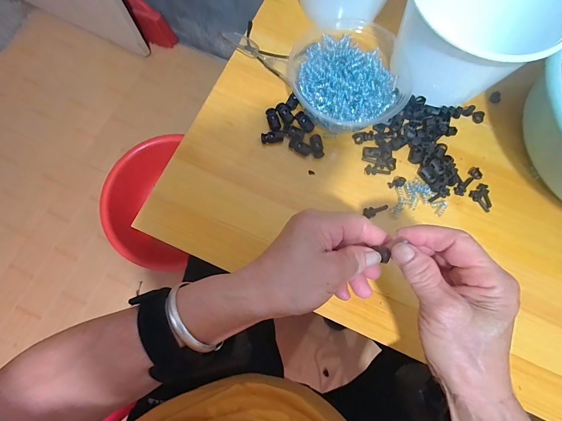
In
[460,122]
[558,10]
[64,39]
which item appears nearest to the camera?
[558,10]

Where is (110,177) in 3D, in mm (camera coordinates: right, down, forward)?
(-440, -85, 770)

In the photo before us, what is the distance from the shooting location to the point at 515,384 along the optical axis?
31.3 cm

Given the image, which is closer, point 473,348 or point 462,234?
point 473,348

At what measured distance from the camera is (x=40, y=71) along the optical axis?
1.035 metres

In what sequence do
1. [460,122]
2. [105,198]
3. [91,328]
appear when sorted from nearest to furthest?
[91,328] < [460,122] < [105,198]

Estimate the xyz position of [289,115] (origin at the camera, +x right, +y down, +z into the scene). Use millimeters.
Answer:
(11, -118, 371)

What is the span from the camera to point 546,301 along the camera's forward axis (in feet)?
1.099

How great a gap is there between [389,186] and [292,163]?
4.68 inches

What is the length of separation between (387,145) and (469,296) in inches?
8.40

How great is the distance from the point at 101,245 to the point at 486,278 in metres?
0.955

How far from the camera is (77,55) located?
1.067 m

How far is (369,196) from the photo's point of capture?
354 millimetres

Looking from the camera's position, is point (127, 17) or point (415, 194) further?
point (127, 17)

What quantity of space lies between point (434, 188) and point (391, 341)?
18.0 cm

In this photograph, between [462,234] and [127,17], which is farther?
[127,17]

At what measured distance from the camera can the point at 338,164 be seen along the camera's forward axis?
14.25 inches

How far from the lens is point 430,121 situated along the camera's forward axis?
369 mm

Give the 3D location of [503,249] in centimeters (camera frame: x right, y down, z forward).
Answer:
(25.9, 4.5, 34.7)

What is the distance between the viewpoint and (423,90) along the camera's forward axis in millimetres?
365

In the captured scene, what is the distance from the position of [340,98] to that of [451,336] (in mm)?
263

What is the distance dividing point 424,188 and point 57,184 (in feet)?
3.320

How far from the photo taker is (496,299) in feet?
0.625
